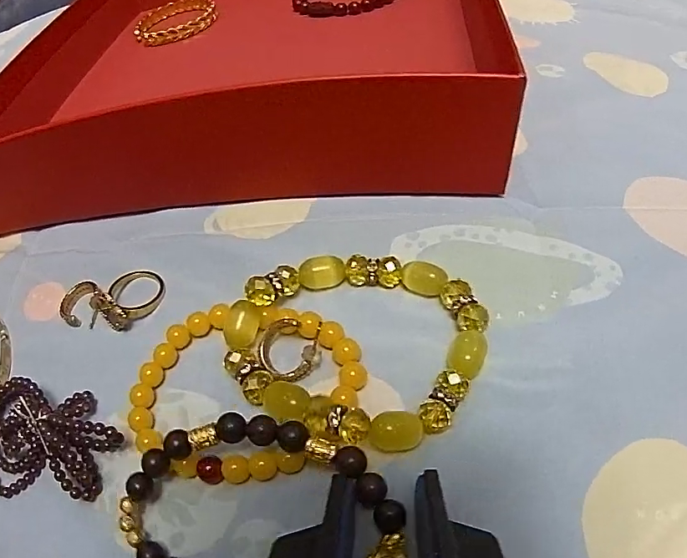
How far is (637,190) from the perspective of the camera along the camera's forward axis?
0.175 meters

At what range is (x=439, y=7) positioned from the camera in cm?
27.9

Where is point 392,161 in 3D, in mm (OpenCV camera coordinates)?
(15, -39, 168)

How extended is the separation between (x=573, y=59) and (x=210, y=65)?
192mm

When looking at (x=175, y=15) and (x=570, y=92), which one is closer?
(x=570, y=92)

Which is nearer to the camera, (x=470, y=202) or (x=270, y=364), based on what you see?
(x=270, y=364)

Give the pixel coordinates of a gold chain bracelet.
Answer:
[175, 18]

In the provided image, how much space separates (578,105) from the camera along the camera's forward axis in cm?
21.0

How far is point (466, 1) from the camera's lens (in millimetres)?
254

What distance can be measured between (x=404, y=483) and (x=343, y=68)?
0.645 feet

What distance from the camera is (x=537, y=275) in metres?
0.155

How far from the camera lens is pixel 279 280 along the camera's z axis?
0.521ft

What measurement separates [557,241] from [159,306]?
0.439ft

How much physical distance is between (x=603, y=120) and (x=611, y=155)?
0.085ft

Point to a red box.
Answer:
(250, 136)

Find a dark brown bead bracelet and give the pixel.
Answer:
(250, 496)

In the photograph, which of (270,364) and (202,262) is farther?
(202,262)

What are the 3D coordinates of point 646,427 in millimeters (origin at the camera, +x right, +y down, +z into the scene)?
(83, 38, 121)

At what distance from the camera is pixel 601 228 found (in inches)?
6.46

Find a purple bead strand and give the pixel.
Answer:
(46,437)

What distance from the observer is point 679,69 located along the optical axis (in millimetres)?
233
